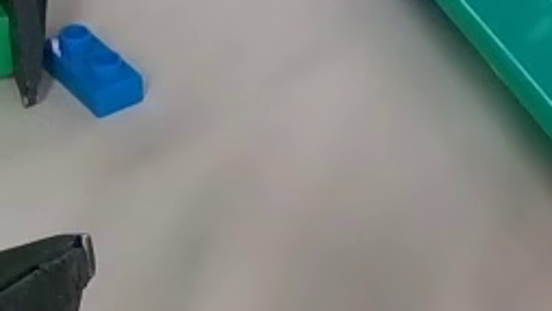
Looking at the picture, what's the actual width of the blue block at (96, 75)?
A: 3.2 cm
B: 1.6 cm
Answer: B
Tell me the distance from the viewpoint to the blue block at (96, 75).
A: 24.4 cm
B: 12.2 cm
C: 6.1 cm
D: 3.0 cm
Answer: A
What's the physical length of the blue block at (96, 75)?
A: 3.1 cm
B: 1.9 cm
C: 5.2 cm
Answer: A
